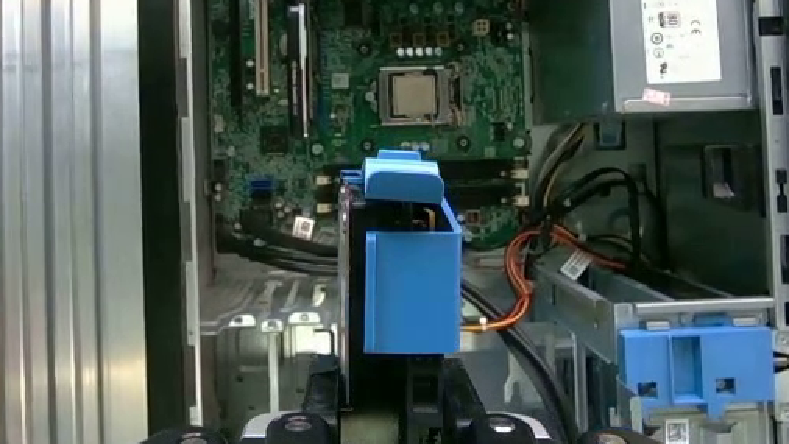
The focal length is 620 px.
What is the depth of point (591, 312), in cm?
36.4
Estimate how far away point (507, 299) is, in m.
0.467
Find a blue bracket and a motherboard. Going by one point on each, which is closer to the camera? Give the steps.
Blue bracket: at (713, 368), depth: about 32.4 cm
Motherboard: at (345, 58), depth: about 48.0 cm
Depths: 32.4 < 48.0
Answer: blue bracket
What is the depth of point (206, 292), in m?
0.426
